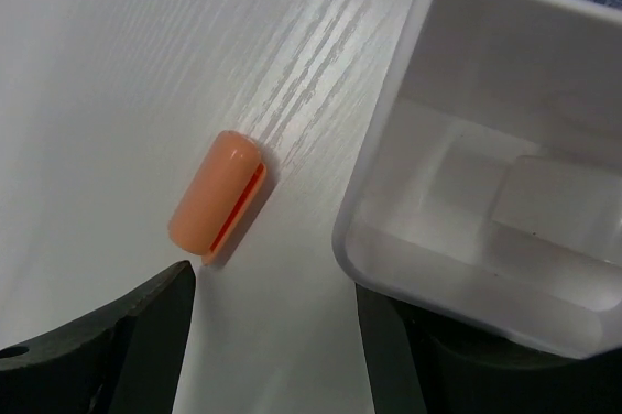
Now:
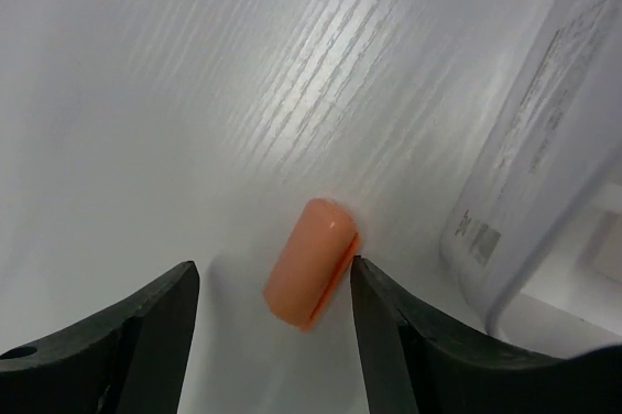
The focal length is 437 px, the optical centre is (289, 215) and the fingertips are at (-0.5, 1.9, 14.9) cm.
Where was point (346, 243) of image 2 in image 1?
[250, 174]
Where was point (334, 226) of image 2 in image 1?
[236, 154]
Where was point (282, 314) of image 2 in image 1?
[186, 245]
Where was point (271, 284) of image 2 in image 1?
[179, 218]
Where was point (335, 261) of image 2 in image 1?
[239, 191]
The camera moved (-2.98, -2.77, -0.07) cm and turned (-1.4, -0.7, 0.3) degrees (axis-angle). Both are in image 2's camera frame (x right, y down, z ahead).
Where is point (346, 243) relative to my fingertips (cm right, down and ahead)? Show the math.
Match in image 1: (250, 174)
Lens distortion: small
Corrected for the turn = (250, 174) rotated by (1.4, 0.7, -0.3) degrees = (255, 163)
Parallax in x = 255 - 346 = -91 px
Pixels from centre = 255 - 289 = -34 px
Depth = (focal length × move right - pixels from centre × move ahead) / parallax = (437 × (-2.98) - (-34) × (-0.07)) / (-91) = (-1302.26 - 2.38) / (-91) = -1304.64 / (-91) = 14.3 cm
Right of the camera = (x - centre x) × depth / focal length = (346 - 289) × 14.3 / 437 = 1.9 cm
Down from the camera = (y - centre y) × depth / focal length = (243 - 215) × 14.3 / 437 = 0.9 cm
From the fingertips = (right, down, depth) - fingertips = (1.9, 0.9, 14.3) - (-0.5, 1.9, 14.9) = (2.4, -1.0, -0.6) cm
Between the fingers? maybe
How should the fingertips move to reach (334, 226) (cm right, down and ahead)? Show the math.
Match in image 1: (236, 154)
Lens distortion: small
Corrected for the turn = (236, 154) rotated by (1.4, 0.7, -0.3) degrees = (241, 143)
Parallax in x = 241 - 334 = -93 px
Pixels from centre = 241 - 289 = -48 px
Depth = (focal length × move right - pixels from centre × move ahead) / parallax = (437 × (-2.98) - (-48) × (-0.07)) / (-93) = (-1302.26 - 3.36) / (-93) = -1305.62 / (-93) = 14.0 cm
Right of the camera = (x - centre x) × depth / focal length = (334 - 289) × 14.0 / 437 = 1.4 cm
Down from the camera = (y - centre y) × depth / focal length = (226 - 215) × 14.0 / 437 = 0.4 cm
From the fingertips = (right, down, depth) - fingertips = (1.4, 0.4, 14.0) - (-0.5, 1.9, 14.9) = (1.9, -1.5, -0.9) cm
Between the fingers? maybe
